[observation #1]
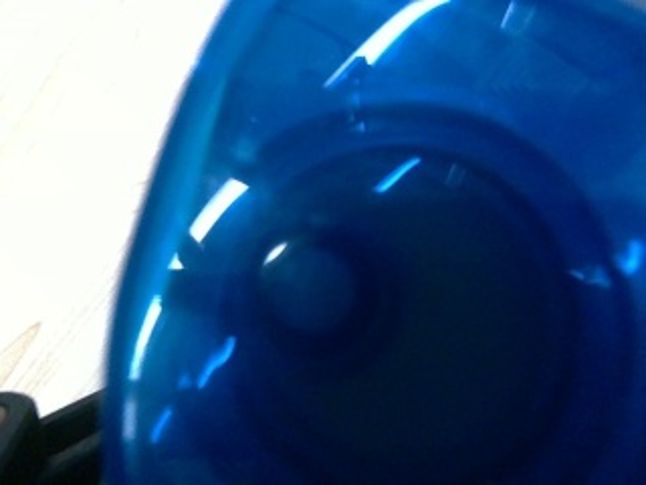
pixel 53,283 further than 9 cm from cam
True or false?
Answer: True.
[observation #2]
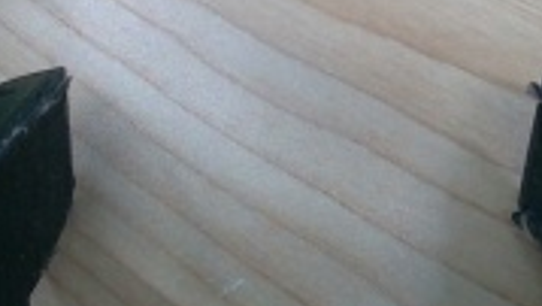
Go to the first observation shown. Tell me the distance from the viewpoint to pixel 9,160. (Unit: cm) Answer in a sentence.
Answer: In camera coordinates, pixel 9,160 has a depth of 22 cm.
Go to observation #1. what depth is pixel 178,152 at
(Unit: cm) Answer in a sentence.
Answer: The range from the camera to pixel 178,152 is 21 cm.
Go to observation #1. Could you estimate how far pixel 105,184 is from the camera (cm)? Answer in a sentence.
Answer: Measured from the camera, pixel 105,184 is 21 cm away.
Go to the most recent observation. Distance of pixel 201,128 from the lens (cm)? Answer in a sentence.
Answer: The estimated depth of pixel 201,128 from the camera is 11 cm.
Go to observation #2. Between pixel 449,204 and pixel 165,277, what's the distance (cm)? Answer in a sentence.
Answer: In the real scene, pixel 449,204 and pixel 165,277 are separated by 5 cm, point to point.
